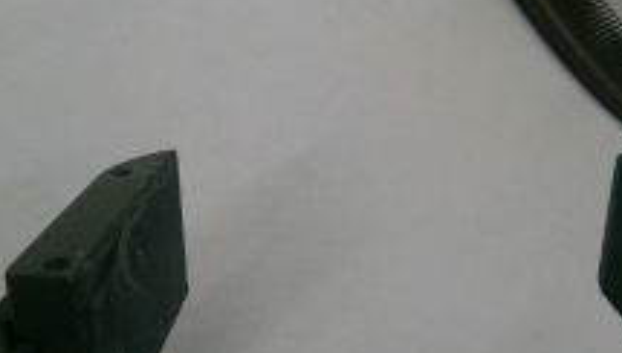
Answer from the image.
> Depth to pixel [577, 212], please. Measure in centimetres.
The depth is 20.2 centimetres.
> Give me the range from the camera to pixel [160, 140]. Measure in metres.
It's 0.158 metres away.
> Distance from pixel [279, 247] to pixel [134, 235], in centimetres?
Best guess: 8.0 centimetres.
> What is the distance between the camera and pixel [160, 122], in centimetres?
Estimated at 16.1 centimetres.
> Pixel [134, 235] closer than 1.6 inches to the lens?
Nope
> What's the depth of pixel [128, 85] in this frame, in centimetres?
That's 16.3 centimetres.
